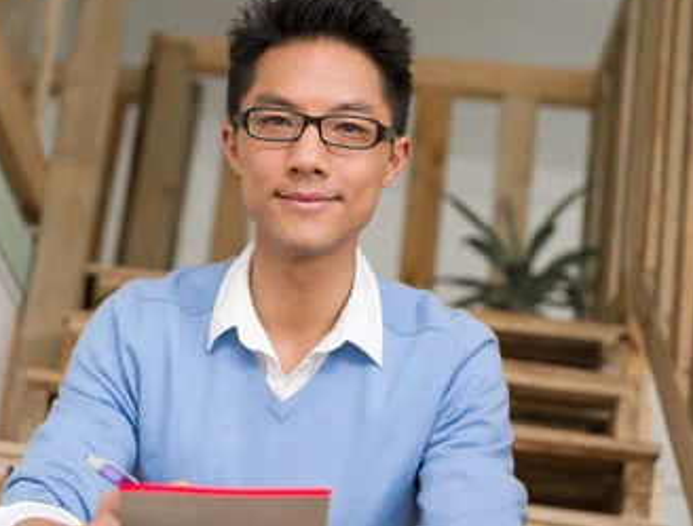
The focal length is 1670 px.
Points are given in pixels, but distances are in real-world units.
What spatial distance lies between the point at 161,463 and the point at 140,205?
8.08 ft

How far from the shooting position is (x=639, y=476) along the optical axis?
2.66 m

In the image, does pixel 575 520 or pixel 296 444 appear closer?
pixel 296 444

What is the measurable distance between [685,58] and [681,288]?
49cm

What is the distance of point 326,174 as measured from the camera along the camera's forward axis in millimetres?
1663

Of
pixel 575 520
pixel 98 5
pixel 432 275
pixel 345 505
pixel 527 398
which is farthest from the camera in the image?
pixel 432 275

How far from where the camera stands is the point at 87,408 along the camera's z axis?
1.65m

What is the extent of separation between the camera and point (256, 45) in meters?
1.74

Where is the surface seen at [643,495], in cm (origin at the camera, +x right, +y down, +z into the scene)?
(47, 37, 266)

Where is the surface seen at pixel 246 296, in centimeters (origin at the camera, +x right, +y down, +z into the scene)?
(-10, 3, 172)

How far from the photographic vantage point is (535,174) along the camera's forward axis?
20.2 feet

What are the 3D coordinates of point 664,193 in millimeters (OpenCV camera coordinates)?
(611, -133, 3274)

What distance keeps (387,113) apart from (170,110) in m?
2.53

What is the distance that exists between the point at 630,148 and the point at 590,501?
101cm

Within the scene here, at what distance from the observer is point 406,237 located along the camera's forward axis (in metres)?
4.42

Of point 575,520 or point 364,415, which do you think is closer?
point 364,415

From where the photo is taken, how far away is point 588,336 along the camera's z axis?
3262 millimetres

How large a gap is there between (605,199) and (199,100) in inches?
48.7

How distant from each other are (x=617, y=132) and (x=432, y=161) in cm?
80

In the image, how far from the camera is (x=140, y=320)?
5.66 feet

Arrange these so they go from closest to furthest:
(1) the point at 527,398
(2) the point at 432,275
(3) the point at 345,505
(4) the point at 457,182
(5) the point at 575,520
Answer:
(3) the point at 345,505 < (5) the point at 575,520 < (1) the point at 527,398 < (2) the point at 432,275 < (4) the point at 457,182

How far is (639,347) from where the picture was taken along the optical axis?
323 centimetres

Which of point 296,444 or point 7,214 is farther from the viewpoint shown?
point 7,214
